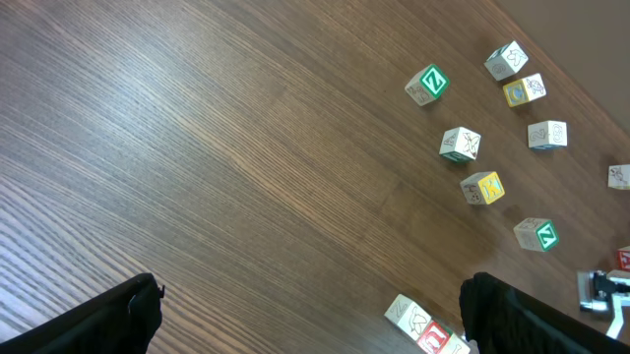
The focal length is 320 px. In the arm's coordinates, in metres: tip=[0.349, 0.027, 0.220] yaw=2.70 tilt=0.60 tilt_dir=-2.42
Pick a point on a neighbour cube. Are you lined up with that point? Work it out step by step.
Neighbour cube: pixel (508, 58)
Where the gripper would land if lowered straight down: (252, 231)
Error right in the picture ≈ 0.298 m
Error up in the picture ≈ 0.206 m
Picture right, in the arm's axes = (cos(yaw), sin(yaw)) = (cos(2.70), sin(2.70)) = (-0.904, 0.427)
Picture up, in the arm's axes = (-sin(yaw), cos(yaw)) = (-0.427, -0.904)
Move = error right × picture right + error up × picture up = 0.298 × (-0.904, 0.427) + 0.206 × (-0.427, -0.904) = (-0.357, -0.059) m
New position = tip + move = (0.349, 0.027) + (-0.357, -0.059) = (-0.008, -0.032) m
Distance to move = √((-0.357)² + (-0.059)²) = 0.362 m
Lined up (within 0.02 m)? 0.362 ≥ 0.02, so no
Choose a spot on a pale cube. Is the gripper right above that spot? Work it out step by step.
Pale cube: pixel (547, 137)
Where the gripper would land if lowered straight down: (252, 231)
Error right in the picture ≈ 0.357 m
Error up in the picture ≈ 0.112 m
Picture right, in the arm's axes = (cos(yaw), sin(yaw)) = (cos(2.70), sin(2.70)) = (-0.904, 0.427)
Picture up, in the arm's axes = (-sin(yaw), cos(yaw)) = (-0.427, -0.904)
Move = error right × picture right + error up × picture up = 0.357 × (-0.904, 0.427) + 0.112 × (-0.427, -0.904) = (-0.371, 0.051) m
New position = tip + move = (0.349, 0.027) + (-0.371, 0.051) = (-0.022, 0.078) m
Distance to move = √((-0.371)² + 0.051²) = 0.374 m
Lined up (within 0.02 m)? 0.374 ≥ 0.02, so no
